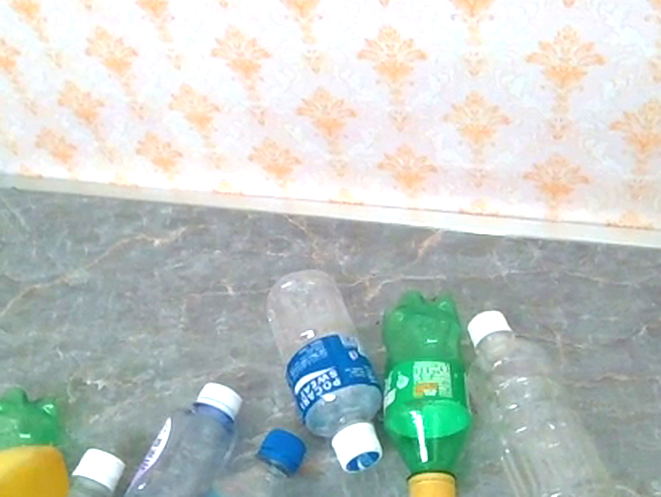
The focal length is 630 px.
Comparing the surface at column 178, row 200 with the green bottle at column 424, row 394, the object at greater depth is the surface at column 178, row 200.
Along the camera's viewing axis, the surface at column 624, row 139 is 20.2 inches out.
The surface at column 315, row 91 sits 23.0 inches from the camera.
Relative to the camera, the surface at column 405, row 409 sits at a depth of 16.9 inches.
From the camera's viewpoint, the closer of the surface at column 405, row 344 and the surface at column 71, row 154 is the surface at column 405, row 344.
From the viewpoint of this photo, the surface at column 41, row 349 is 23.9 inches away.
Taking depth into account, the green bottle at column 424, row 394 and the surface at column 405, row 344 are 1.9 inches apart.
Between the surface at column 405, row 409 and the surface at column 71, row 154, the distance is 21.3 inches.
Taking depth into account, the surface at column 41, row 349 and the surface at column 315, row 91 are 13.8 inches apart.
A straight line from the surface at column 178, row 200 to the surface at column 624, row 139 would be 18.5 inches long.
